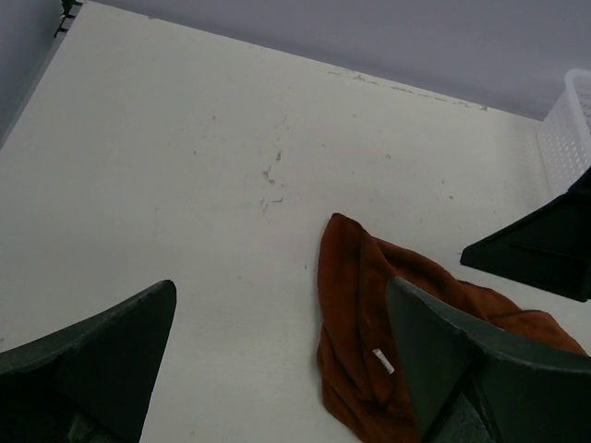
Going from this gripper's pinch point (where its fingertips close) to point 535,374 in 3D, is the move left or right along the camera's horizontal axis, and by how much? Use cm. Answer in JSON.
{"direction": "right", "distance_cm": 4.6}

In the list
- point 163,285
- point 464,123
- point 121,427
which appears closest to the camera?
point 121,427

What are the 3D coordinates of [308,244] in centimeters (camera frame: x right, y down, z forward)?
(0.9, 2.4, 43.5)

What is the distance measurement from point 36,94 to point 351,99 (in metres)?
0.420

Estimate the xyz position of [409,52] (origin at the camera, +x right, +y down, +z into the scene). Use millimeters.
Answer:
(170, -271, 560)

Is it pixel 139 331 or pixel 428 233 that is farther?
pixel 428 233

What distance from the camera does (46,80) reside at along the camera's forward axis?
44.5 centimetres

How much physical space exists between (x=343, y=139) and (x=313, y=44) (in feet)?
0.566

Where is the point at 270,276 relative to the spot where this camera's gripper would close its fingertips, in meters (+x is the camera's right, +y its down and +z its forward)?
(-0.027, 0.034, 0.259)

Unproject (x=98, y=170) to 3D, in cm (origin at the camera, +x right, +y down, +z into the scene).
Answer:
(-23.4, -6.3, 41.2)

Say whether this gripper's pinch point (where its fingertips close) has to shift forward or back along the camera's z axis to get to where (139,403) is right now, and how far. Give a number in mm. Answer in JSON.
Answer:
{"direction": "back", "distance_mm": 36}

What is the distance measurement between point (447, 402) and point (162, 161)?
41.9 centimetres

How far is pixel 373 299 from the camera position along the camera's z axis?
389 mm

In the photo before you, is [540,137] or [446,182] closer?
[446,182]

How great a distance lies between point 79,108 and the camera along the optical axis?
1.443ft

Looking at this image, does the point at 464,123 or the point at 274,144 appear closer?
the point at 274,144

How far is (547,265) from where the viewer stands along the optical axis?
8.73 inches

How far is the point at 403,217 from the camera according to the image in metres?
0.484

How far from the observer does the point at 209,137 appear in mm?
466

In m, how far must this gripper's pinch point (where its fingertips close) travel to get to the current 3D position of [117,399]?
0.070

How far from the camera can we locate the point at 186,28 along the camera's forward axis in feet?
1.762

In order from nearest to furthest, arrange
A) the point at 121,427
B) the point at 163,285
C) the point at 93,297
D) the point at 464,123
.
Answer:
1. the point at 121,427
2. the point at 163,285
3. the point at 93,297
4. the point at 464,123

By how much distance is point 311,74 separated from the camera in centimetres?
55.7

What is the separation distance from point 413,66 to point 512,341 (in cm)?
59.2

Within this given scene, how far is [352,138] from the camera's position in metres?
0.521

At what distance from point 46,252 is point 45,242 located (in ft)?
0.037

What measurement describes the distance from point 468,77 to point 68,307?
2.133 feet
